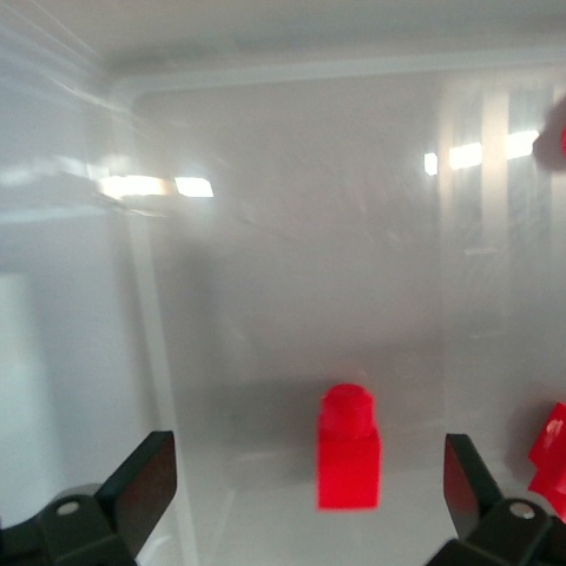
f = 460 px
Prompt: Quick check: width of the small red plastic block?
(A) 3.2 centimetres (B) 5.0 centimetres
Response: A

Prompt: how long the small red plastic block is?
(A) 2.8 centimetres (B) 6.1 centimetres
Response: B

